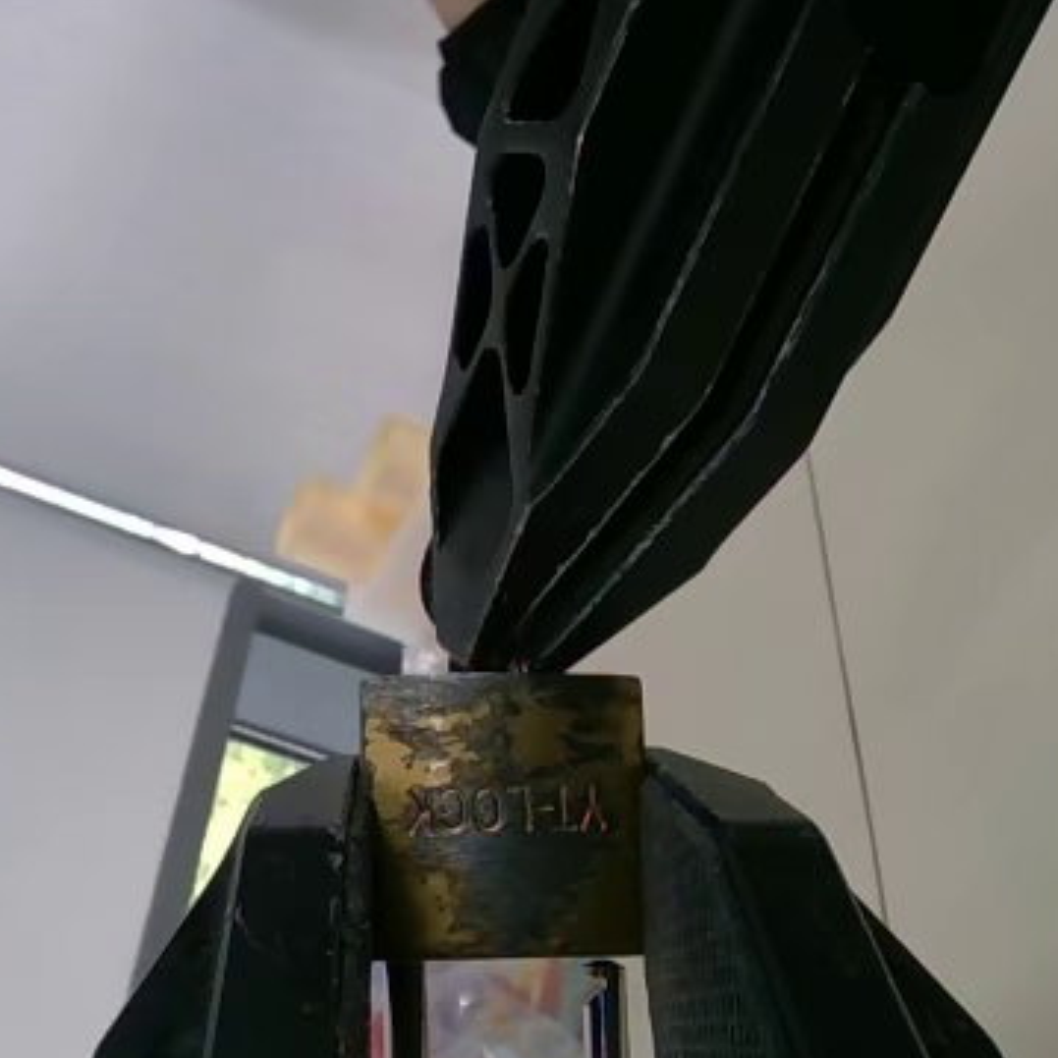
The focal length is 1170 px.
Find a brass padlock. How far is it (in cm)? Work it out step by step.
Pixel: (502, 776)
Edges: (502, 676), (508, 956)
Span in pixels = sqrt((508 - 502)**2 + (956 - 676)**2) = 280 px
Physical span ~ 2.3 cm
Depth = focal length * physical span / span in pixels = 1170 * 2.3 / 280 = 9.6 cm
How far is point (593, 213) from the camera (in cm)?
7.5
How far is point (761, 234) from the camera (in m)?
0.074
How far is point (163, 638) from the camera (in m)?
1.002
